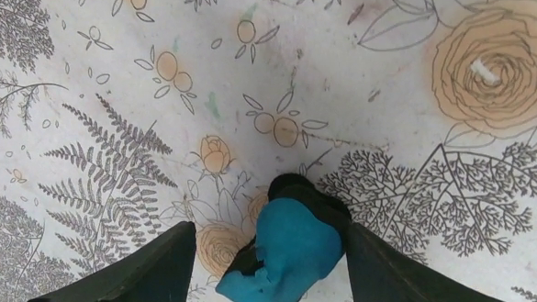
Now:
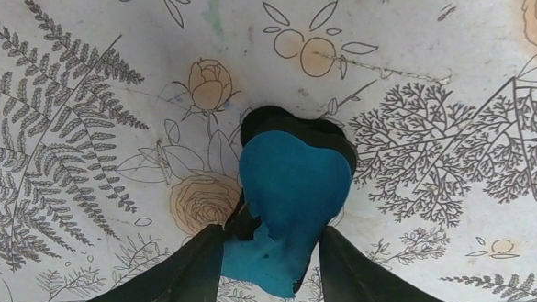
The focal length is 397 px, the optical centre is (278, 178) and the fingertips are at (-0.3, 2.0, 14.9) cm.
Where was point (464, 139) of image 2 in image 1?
[413, 196]
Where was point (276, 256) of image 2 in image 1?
[269, 293]
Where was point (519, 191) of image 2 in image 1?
[474, 245]
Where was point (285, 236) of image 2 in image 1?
[279, 280]
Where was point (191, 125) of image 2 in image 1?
[205, 184]
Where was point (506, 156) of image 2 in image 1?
[453, 212]
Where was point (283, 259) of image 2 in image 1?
[273, 297]
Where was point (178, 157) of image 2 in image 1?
[199, 209]
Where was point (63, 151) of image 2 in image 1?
[124, 203]
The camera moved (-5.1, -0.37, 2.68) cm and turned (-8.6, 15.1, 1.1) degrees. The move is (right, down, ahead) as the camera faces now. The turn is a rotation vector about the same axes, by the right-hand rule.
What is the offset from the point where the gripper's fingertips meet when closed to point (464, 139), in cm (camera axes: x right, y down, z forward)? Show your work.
Same point in image 1: (413, 196)
Lens distortion: small
With the camera's turn undone = (413, 196) rotated by (8.6, -15.1, -1.1) degrees = (303, 135)
Parallax in x = 303 - 464 = -161 px
Pixels from centre = 303 - 278 = 25 px
Depth = (focal length · move right - pixels from centre · move ahead) / parallax = (397 · (-5.1) - 25 · 2.68) / (-161) = (-2024.7 - 67) / (-161) = -2091.7 / (-161) = 13.0 cm
Right of the camera = (x - centre x) · depth / focal length = (464 - 278) · 13.0 / 397 = 6.1 cm
Down from the camera = (y - centre y) · depth / focal length = (139 - 178) · 13.0 / 397 = -1.3 cm
From the fingertips = (right, down, depth) - fingertips = (6.1, -1.3, 13.0) - (-0.3, 2.0, 14.9) = (6.4, -3.3, -1.9) cm
If I closed now, would that point be between the fingertips? no
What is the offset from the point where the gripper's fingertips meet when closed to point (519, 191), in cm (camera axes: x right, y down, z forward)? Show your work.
Same point in image 1: (474, 245)
Lens distortion: small
With the camera's turn undone = (474, 245) rotated by (8.6, -15.1, -1.1) degrees = (355, 179)
Parallax in x = 355 - 519 = -164 px
Pixels from centre = 355 - 278 = 77 px
Depth = (focal length · move right - pixels from centre · move ahead) / parallax = (397 · (-5.1) - 77 · 2.68) / (-164) = (-2024.7 - 206.36) / (-164) = -2231.06 / (-164) = 13.6 cm
Right of the camera ≈ 8.4 cm
Down from the camera ≈ 0.4 cm
From the fingertips = (right, down, depth) - fingertips = (8.4, 0.4, 13.6) - (-0.3, 2.0, 14.9) = (8.7, -1.6, -1.3) cm
If I closed now, would that point be between the fingertips? no
